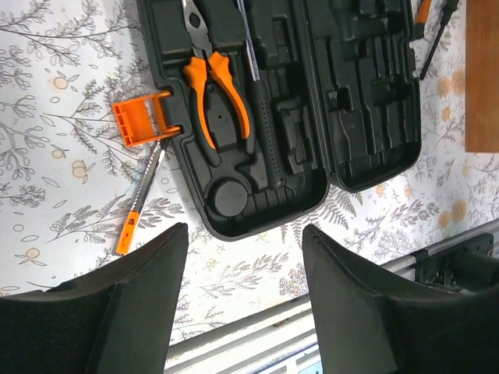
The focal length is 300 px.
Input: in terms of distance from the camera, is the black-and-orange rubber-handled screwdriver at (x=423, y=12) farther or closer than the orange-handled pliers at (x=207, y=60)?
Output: farther
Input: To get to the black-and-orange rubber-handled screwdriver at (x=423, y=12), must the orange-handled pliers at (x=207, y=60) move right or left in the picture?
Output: right
